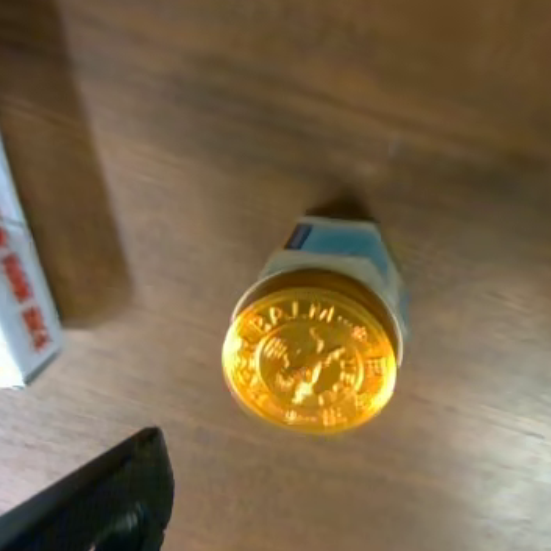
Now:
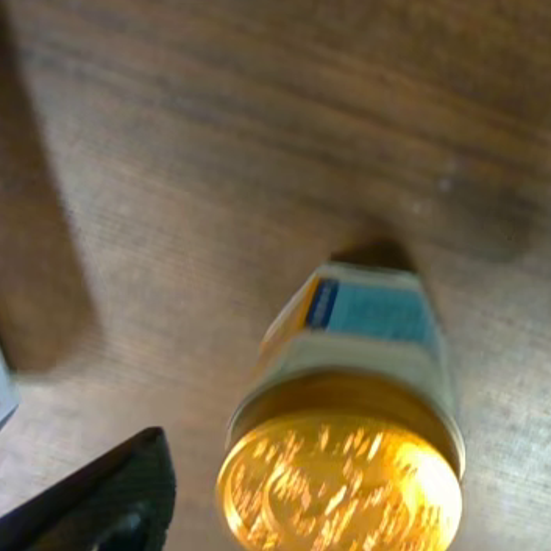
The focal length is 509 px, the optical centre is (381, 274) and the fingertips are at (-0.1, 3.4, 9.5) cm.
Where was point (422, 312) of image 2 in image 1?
[376, 245]
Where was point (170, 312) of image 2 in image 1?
[184, 262]
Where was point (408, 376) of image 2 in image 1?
[359, 277]
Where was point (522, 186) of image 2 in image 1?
[450, 151]
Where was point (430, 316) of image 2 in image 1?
[385, 253]
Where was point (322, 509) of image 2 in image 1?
[299, 365]
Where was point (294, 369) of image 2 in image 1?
[277, 271]
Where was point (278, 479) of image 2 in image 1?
[266, 344]
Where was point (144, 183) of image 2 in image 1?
[162, 158]
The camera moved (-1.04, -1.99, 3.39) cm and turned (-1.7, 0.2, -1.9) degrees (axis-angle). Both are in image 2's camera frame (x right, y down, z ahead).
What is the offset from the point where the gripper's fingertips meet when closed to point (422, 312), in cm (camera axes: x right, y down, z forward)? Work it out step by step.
Same point in image 1: (376, 245)
Lens distortion: small
Without the rotation = (376, 245) rotated by (1.7, -0.2, 1.9) degrees = (375, 230)
Parallax in y = 230 - 312 = -82 px
Pixels from centre = 230 - 274 = -44 px
Depth = (focal length * move down - pixels from centre * move ahead) / parallax = (509 * (-1.99) - (-44) * 3.39) / (-82) = (-1012.91 - (-149.16)) / (-82) = -863.75 / (-82) = 10.5 cm
Right of the camera = (x - centre x) * depth / focal length = (422 - 381) * 10.5 / 509 = 0.8 cm
Down from the camera = (y - centre y) * depth / focal length = (312 - 274) * 10.5 / 509 = 0.8 cm
Offset = (right, down, depth) - fingertips = (0.8, 0.8, 10.5) - (-0.1, 3.4, 9.5) = (0.9, -2.6, 1.0) cm
Would the fingertips close on that exact spot? no
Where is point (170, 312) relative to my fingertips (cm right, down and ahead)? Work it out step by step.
Same point in image 1: (184, 262)
Lens distortion: small
Without the rotation = (184, 262) rotated by (1.7, -0.2, 1.9) degrees = (182, 240)
Parallax in y = 240 - 312 = -72 px
Pixels from centre = 240 - 274 = -34 px
Depth = (focal length * move down - pixels from centre * move ahead) / parallax = (509 * (-1.99) - (-34) * 3.39) / (-72) = (-1012.91 - (-115.26)) / (-72) = -897.65 / (-72) = 12.5 cm
Right of the camera = (x - centre x) * depth / focal length = (170 - 381) * 12.5 / 509 = -5.2 cm
Down from the camera = (y - centre y) * depth / focal length = (312 - 274) * 12.5 / 509 = 0.9 cm
Offset = (right, down, depth) - fingertips = (-5.2, 0.9, 12.5) - (-0.1, 3.4, 9.5) = (-5.1, -2.5, 3.0) cm
Would the fingertips close on that exact spot? no
